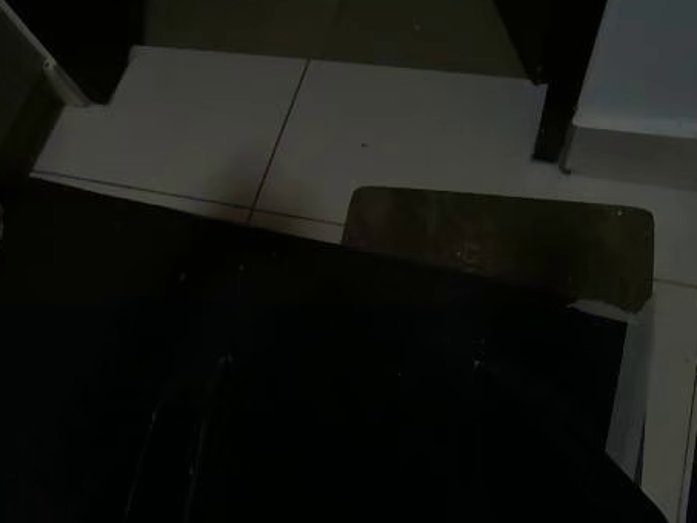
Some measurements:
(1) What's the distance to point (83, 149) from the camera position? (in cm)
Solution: 95.8cm.
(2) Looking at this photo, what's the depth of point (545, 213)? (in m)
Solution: Roughly 0.802m.
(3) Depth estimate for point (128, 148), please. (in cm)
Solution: About 94.8cm.
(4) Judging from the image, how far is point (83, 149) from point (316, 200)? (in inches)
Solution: Roughly 15.5in in a straight line.
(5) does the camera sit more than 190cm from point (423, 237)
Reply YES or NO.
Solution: NO
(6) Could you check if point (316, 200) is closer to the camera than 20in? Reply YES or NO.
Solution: NO
